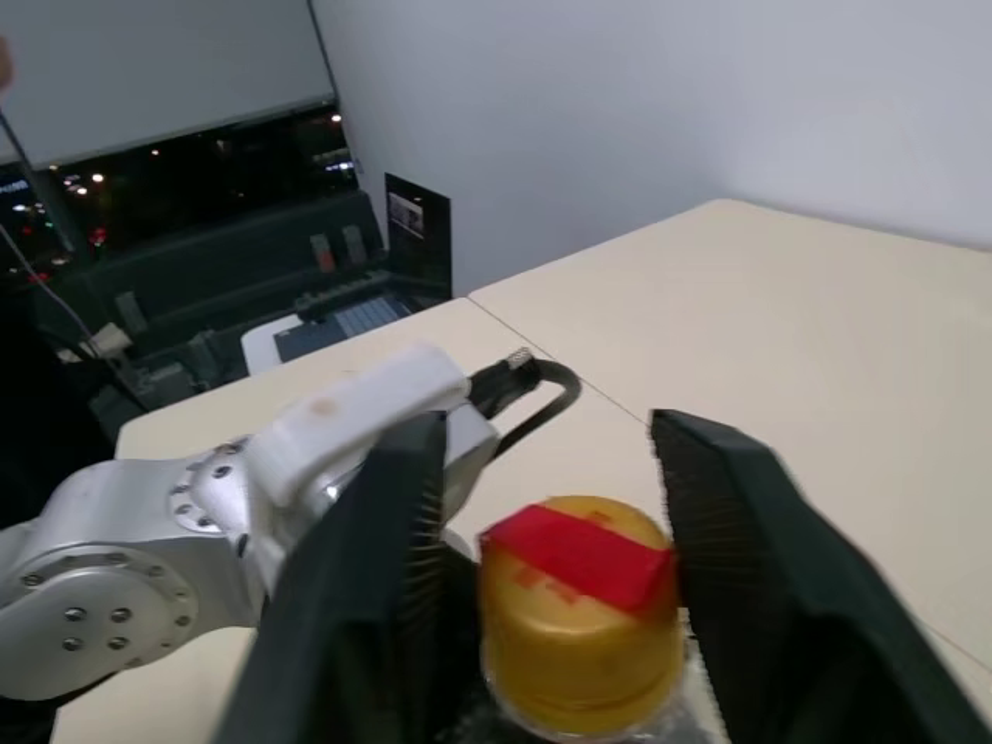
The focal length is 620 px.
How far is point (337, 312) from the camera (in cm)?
116.4
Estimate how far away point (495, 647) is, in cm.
8.7
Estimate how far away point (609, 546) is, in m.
0.088
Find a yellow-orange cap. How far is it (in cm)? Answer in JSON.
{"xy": [582, 634], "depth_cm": 7.8}
